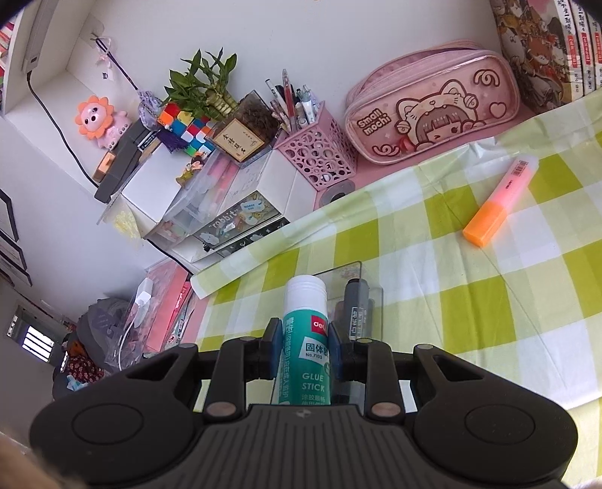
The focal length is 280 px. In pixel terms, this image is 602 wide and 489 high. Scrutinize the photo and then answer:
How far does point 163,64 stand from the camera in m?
0.30

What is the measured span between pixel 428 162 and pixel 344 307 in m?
0.18

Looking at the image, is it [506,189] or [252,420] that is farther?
[506,189]

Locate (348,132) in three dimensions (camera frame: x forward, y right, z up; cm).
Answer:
(29.8, 5.2, 14.9)

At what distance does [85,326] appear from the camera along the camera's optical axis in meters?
1.65

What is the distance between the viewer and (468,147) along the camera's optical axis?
237 millimetres

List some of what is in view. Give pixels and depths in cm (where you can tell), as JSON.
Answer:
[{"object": "orange highlighter", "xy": [500, 199], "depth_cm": 18.8}, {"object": "box", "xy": [370, 297]}, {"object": "pink pencil case", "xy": [432, 109], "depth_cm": 24.7}, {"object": "teal-and-white glue stick", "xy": [306, 338], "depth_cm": 12.9}, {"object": "pink pen holder", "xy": [319, 154], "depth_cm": 35.3}]

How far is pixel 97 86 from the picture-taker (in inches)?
12.53

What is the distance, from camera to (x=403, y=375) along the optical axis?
0.09 metres

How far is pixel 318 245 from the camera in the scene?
0.34 m

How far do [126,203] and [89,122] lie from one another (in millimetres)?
181

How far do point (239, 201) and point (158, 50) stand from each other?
0.28 metres

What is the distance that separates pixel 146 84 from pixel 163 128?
0.09 metres

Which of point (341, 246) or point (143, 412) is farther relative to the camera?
point (341, 246)

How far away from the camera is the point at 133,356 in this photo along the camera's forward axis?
508mm

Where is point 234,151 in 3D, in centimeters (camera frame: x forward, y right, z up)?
(36.3, -9.6, 15.4)

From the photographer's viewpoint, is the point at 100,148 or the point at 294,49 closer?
the point at 294,49

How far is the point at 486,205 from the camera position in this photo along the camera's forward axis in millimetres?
195
